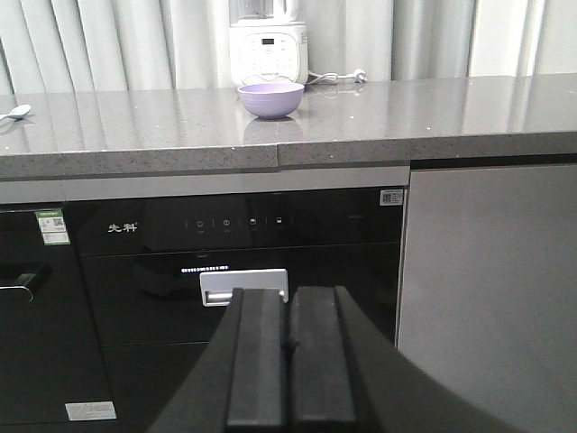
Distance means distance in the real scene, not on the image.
The distance separating the spot at pixel (x=4, y=276) and the spot at pixel (x=38, y=339) is roughly 148 mm.
The camera sees the spot at pixel (x=38, y=339) at a depth of 879 mm.
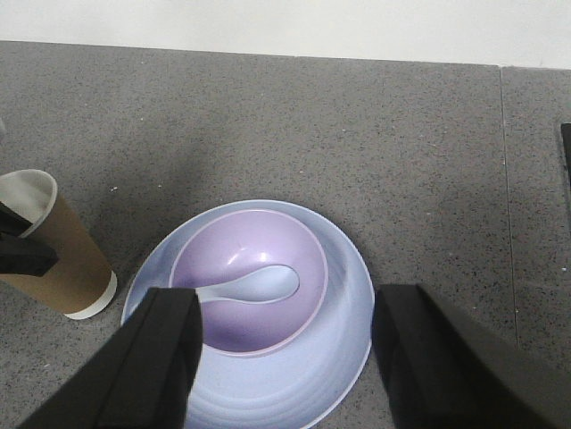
The distance separating the spot at pixel (x=321, y=376) and the spot at pixel (x=532, y=86) is roughly 436 mm.
The camera sees the spot at pixel (x=90, y=285) at a depth of 397 mm.
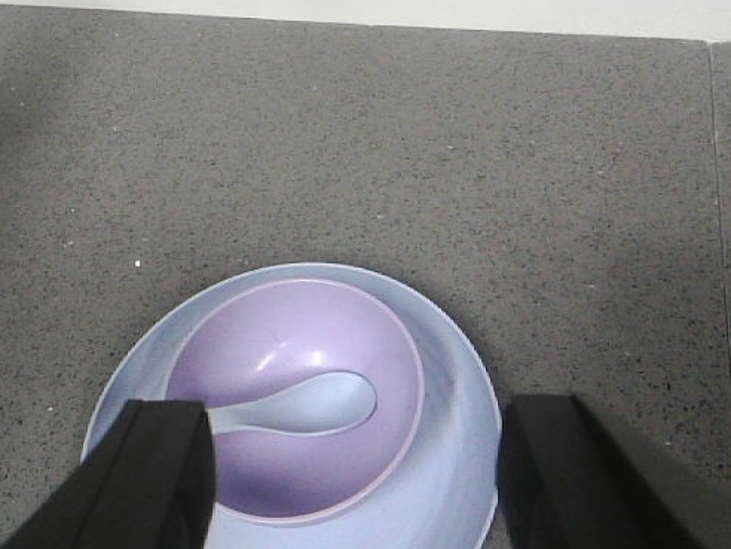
The distance separating the spot at pixel (x=565, y=525) and the spot at pixel (x=422, y=512) is roughly 301 mm.
The camera sees the spot at pixel (x=639, y=354) at a depth of 428 mm.
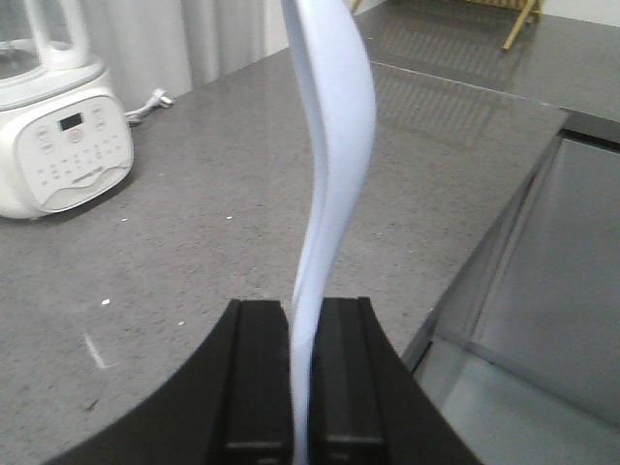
The distance separating the spot at pixel (x=455, y=241) and the spot at pixel (x=427, y=207) is roughly 74 mm.
The camera sees the spot at pixel (x=455, y=241) at a depth of 615 mm.
